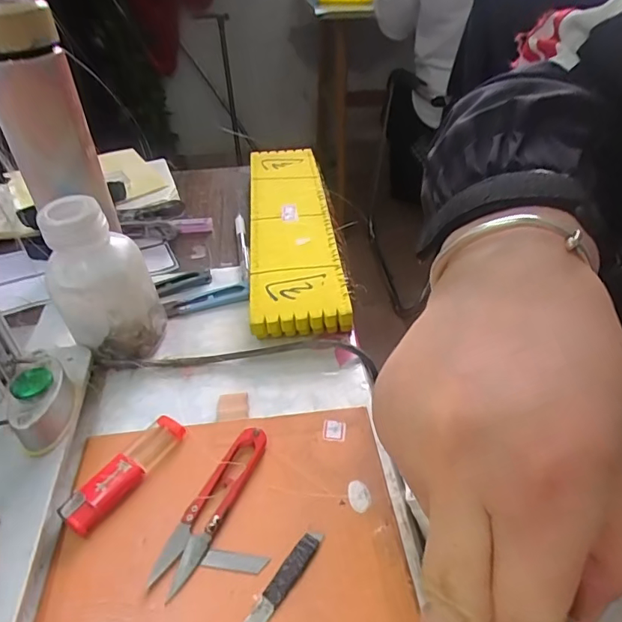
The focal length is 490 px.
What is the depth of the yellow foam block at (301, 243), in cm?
50.6
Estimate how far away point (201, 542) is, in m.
0.273
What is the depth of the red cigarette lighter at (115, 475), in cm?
29.5
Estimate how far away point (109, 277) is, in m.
0.324
